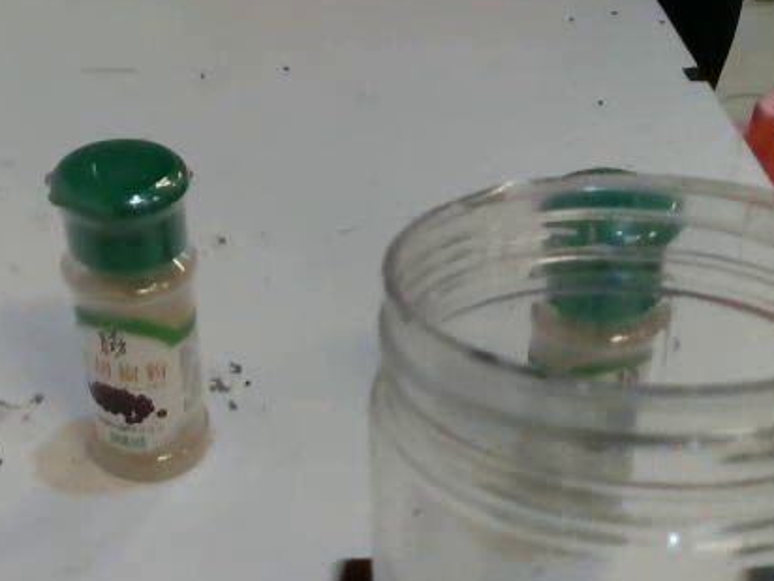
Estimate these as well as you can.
[INFO] the jar at (119,190) - width (millimeters): 34
[INFO] the jar at (119,190) depth (from camera) (millimeters): 302
